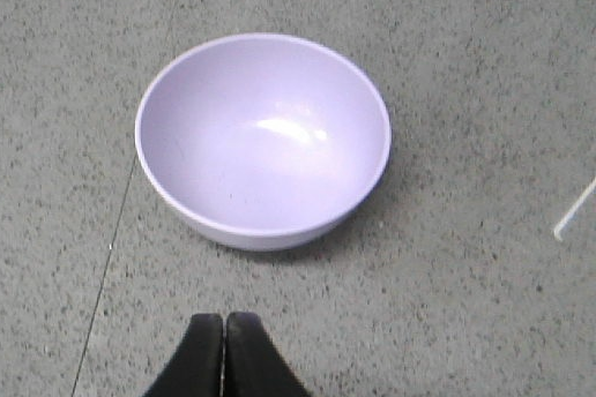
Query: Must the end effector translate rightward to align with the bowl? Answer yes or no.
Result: yes
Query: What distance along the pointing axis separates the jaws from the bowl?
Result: 24.4 cm
